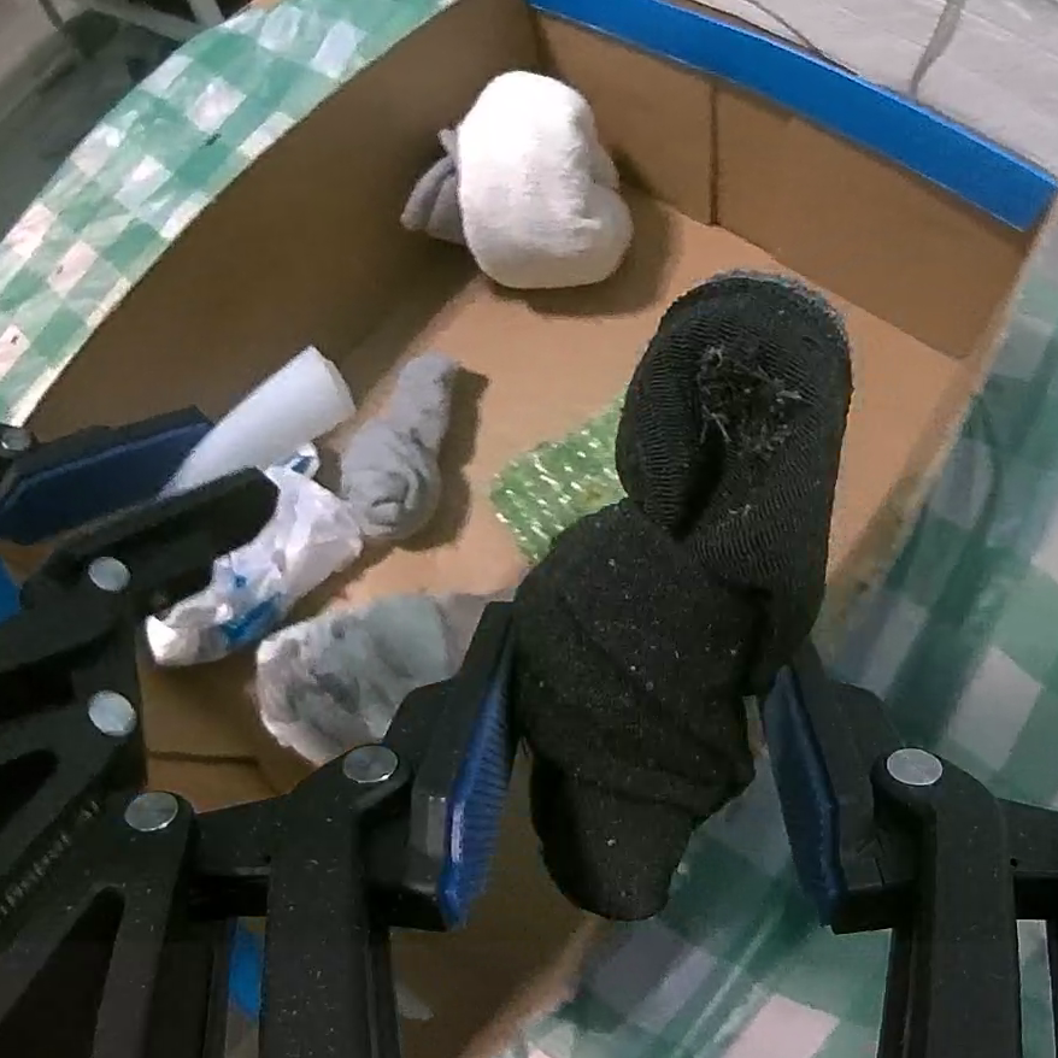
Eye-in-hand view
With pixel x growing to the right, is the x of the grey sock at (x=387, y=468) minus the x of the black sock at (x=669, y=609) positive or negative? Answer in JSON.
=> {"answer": "negative"}
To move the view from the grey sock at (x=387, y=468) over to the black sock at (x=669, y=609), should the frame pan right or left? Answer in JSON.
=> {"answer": "right"}
